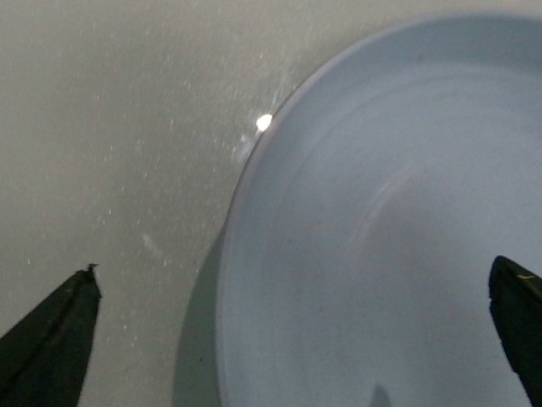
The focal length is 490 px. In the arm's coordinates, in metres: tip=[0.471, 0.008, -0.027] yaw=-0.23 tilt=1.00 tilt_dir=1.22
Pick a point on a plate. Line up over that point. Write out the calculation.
Plate: at (432, 226)
Spot straight below the gripper: (234, 301)
Error right in the image ≈ 0.066 m
Error up in the image ≈ 0.028 m
Image right, in the arm's axes = (cos(yaw), sin(yaw)) = (cos(-0.23), sin(-0.23)) = (0.974, -0.228)
Image up, in the arm's axes = (-sin(yaw), cos(yaw)) = (0.228, 0.974)
Move = error right × image right + error up × image up = 0.066 × (0.974, -0.228) + 0.028 × (0.228, 0.974) = (0.071, 0.012) m
Target = tip + move = (0.471, 0.008) + (0.071, 0.012) = (0.542, 0.020) m
Length of the move = √(0.071² + 0.012²) = 0.072 m
Lined up already (within 0.02 m)? 0.072 ≥ 0.02, so no
